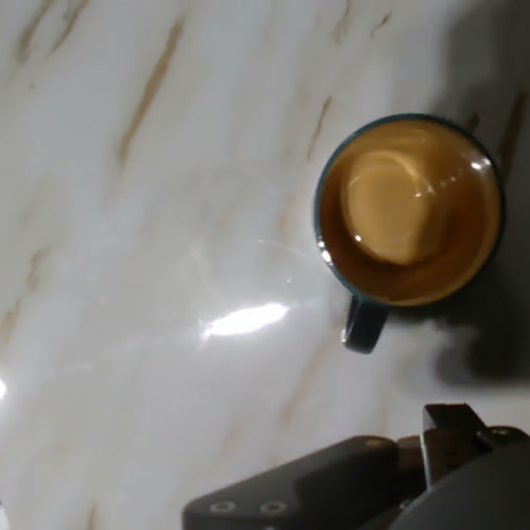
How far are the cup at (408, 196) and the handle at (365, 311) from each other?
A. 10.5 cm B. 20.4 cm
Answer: A
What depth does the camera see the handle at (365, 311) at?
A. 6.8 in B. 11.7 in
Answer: B
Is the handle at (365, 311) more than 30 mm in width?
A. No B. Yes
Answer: A
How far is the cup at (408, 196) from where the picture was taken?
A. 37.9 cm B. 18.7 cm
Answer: A
